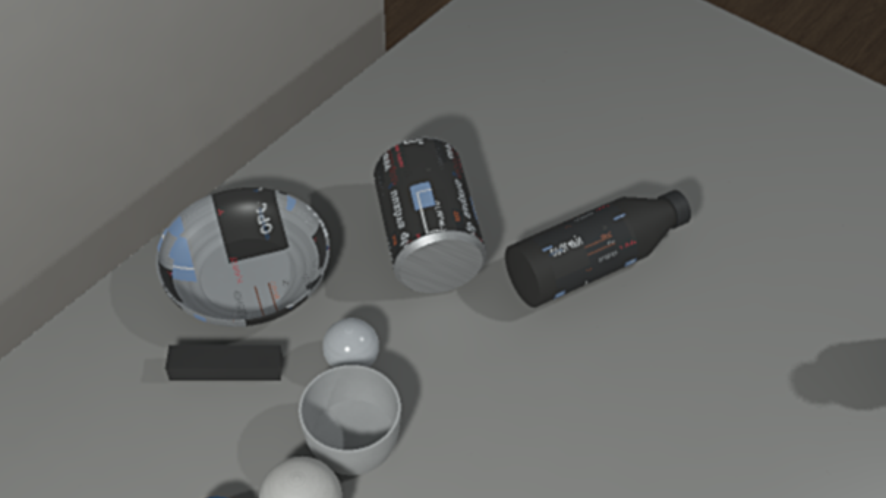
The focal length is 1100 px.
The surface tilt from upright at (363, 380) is 3 degrees.
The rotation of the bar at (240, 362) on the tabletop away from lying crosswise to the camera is 0 degrees.
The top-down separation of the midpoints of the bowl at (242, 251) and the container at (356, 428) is 17.6 centimeters.
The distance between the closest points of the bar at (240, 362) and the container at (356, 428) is 4.1 centimeters.
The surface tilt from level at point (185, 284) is 33 degrees.
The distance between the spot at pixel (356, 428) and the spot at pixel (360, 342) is 6.4 centimeters.
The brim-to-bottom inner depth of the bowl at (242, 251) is 2.9 centimeters.
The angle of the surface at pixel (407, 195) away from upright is 62 degrees.
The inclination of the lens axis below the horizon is 51 degrees.
